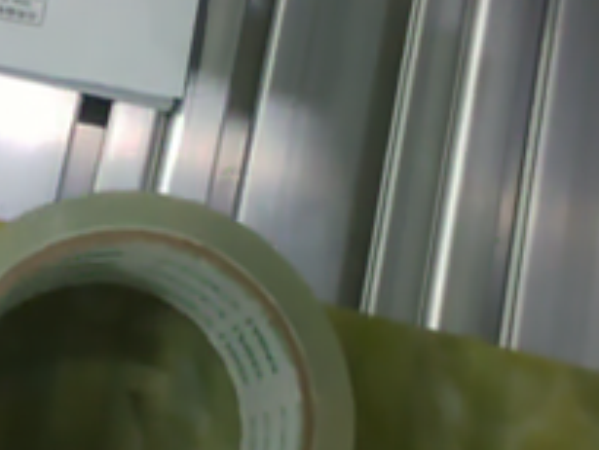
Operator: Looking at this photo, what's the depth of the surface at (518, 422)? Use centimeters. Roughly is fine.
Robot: Approx. 37 centimeters
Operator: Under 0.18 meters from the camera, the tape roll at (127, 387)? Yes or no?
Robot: No
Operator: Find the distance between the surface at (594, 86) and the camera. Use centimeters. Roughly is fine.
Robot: Approx. 39 centimeters
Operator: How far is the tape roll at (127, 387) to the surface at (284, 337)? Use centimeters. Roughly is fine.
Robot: Approx. 6 centimeters
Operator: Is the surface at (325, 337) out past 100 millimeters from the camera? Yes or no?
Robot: Yes
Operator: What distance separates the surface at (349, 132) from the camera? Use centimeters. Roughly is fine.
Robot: Approx. 37 centimeters
